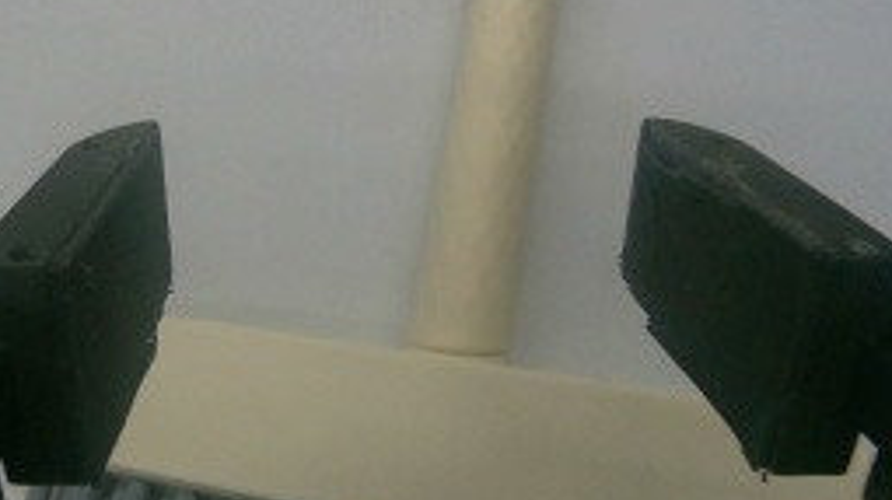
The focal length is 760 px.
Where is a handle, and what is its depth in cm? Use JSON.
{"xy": [498, 162], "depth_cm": 18.6}
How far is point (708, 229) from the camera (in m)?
0.08
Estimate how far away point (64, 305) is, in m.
0.07
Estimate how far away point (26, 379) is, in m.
0.07
